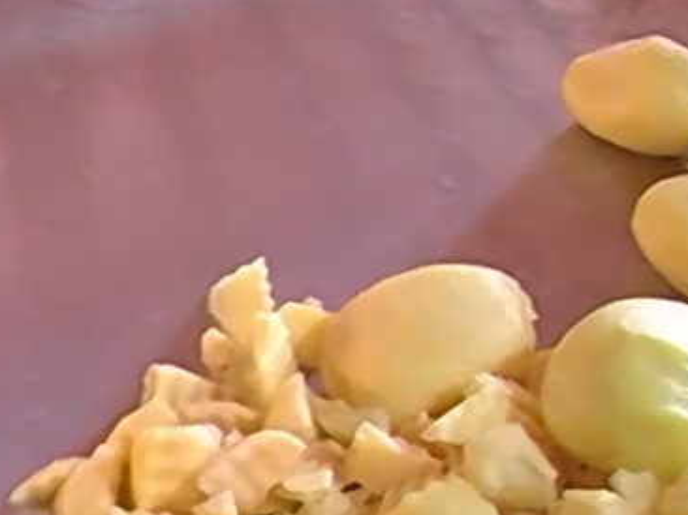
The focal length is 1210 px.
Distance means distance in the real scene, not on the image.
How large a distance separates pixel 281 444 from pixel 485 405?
65 millimetres

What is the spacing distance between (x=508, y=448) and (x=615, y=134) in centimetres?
22.3

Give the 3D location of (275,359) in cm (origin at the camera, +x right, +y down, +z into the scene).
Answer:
(-2.3, 3.5, 40.8)

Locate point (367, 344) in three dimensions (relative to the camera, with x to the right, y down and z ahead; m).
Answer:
(0.008, 0.030, 0.411)

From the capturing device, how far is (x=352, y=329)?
41.9cm

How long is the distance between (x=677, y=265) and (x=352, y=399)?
138 millimetres

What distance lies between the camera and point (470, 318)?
40.4 centimetres

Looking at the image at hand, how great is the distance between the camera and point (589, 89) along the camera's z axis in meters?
0.533

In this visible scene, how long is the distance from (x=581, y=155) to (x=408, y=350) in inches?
7.51

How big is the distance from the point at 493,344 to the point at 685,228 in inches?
3.98

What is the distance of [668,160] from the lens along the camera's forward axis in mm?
536

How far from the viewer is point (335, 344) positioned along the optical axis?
1.371 ft

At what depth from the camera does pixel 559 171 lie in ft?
1.836

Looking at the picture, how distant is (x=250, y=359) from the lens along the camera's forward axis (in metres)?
0.424

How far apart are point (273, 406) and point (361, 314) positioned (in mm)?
48

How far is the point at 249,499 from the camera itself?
0.365 metres

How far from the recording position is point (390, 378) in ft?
1.308

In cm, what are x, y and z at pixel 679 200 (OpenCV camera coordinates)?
(12.9, -2.2, 46.0)
